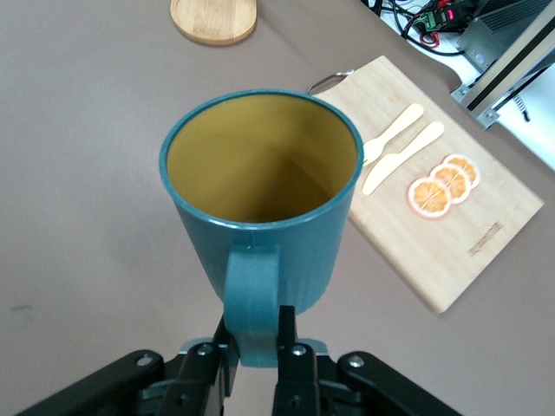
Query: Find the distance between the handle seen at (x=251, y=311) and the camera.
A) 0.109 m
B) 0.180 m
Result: A)
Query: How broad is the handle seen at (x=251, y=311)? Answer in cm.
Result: 1.8 cm.
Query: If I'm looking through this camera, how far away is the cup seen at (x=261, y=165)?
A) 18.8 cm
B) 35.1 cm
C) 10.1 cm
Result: A)
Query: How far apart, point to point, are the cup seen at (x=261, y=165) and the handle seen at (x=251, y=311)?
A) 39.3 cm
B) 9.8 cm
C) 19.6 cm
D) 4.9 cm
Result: B)
